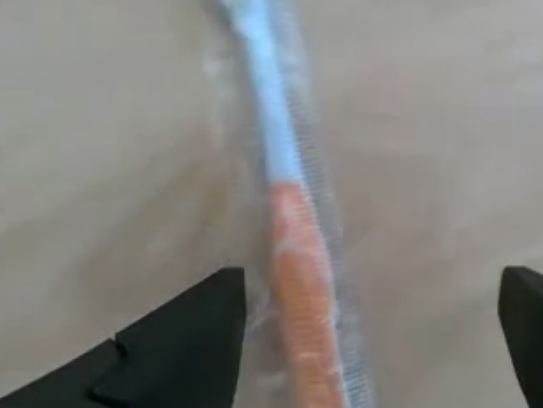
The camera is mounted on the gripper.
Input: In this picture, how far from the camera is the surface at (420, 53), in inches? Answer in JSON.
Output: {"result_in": 4.6}
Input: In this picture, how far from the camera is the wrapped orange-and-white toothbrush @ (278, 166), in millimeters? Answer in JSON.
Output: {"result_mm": 112}
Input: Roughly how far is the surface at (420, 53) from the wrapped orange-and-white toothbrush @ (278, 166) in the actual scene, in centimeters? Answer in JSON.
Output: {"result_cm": 3.9}
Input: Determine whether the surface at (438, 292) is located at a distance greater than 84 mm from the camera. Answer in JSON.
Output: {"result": true}
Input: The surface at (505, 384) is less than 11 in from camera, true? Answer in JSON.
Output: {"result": true}
